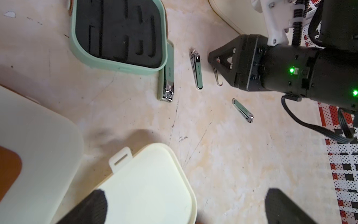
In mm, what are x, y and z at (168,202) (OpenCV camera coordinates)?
(-12, 95, 220)

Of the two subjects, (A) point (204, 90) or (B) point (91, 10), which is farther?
(A) point (204, 90)

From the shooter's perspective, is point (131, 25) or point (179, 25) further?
point (179, 25)

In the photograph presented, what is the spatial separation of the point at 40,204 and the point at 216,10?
1.142 ft

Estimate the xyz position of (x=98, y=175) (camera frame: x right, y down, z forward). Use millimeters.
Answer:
(-75, 56, 181)

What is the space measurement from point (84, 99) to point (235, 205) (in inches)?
10.11

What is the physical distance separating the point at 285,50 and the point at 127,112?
19.9 cm

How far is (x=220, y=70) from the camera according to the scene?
0.917ft

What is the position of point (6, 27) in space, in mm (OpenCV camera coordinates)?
(-143, -66, 151)

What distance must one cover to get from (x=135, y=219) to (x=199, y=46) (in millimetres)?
238

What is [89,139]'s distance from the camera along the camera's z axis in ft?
0.590

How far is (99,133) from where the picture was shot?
0.186m

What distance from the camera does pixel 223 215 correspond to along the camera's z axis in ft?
0.894

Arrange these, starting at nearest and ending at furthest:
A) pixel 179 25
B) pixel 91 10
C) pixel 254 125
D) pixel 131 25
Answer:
pixel 91 10 → pixel 131 25 → pixel 179 25 → pixel 254 125

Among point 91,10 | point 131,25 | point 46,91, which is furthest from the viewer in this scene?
point 131,25

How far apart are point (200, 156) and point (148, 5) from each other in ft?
0.664

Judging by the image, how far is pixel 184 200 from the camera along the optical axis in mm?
235

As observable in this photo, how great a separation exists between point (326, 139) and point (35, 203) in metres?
0.829

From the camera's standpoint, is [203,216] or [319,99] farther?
[203,216]

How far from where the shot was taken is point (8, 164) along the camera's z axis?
0.413 ft

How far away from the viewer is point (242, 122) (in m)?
0.337

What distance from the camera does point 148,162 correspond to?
0.212 meters

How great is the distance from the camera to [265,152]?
36.9cm
